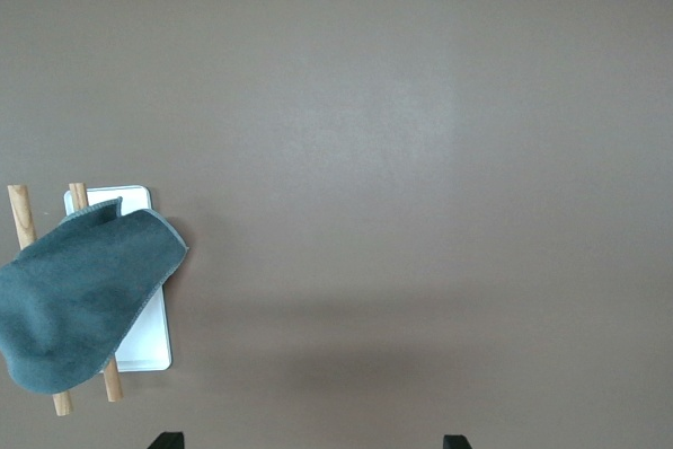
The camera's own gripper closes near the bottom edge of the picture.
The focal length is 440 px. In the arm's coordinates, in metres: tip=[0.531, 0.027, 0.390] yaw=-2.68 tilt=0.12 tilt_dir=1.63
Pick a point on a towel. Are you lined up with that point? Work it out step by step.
Towel: at (61, 307)
Where the gripper would land: (349, 264)
Error right in the picture ≈ -0.288 m
Error up in the picture ≈ -0.018 m
Picture right, in the arm's axes = (cos(yaw), sin(yaw)) = (cos(-2.68), sin(-2.68)) = (-0.895, -0.445)
Picture up, in the arm's axes = (-sin(yaw), cos(yaw)) = (0.445, -0.895)
Move = error right × picture right + error up × picture up = -0.288 × (-0.895, -0.445) + (-0.018) × (0.445, -0.895) = (0.250, 0.144) m
Goal = tip + move = (0.531, 0.027) + (0.250, 0.144) = (0.781, 0.171) m
Distance to move = √(0.250² + 0.144²) = 0.289 m
Lined up (within 0.02 m)? 0.289 ≥ 0.02, so no
